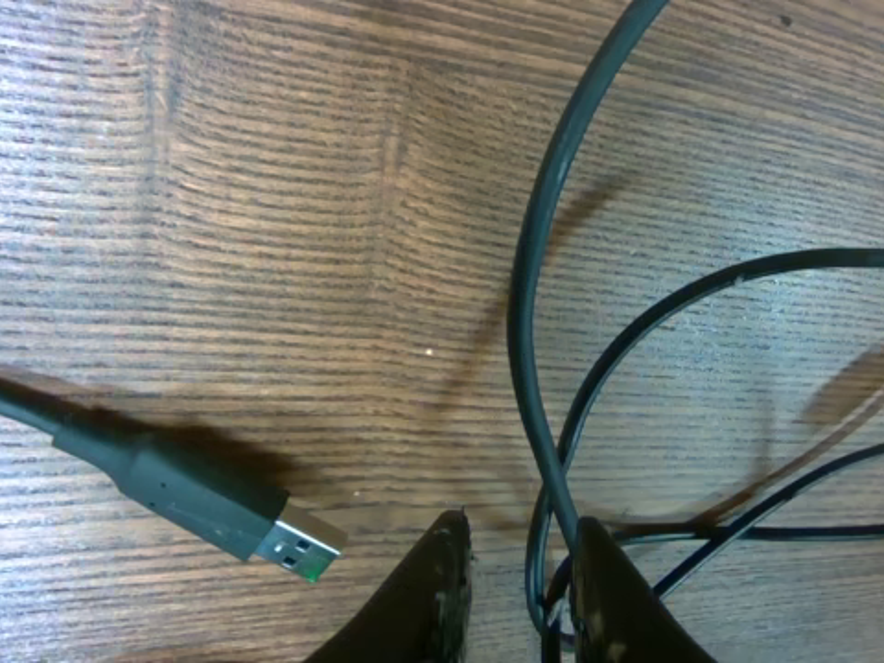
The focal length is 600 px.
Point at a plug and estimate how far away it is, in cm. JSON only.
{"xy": [234, 509], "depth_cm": 10.1}
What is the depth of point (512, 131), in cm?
11.3
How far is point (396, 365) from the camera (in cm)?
11.8
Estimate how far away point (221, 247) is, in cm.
10.1
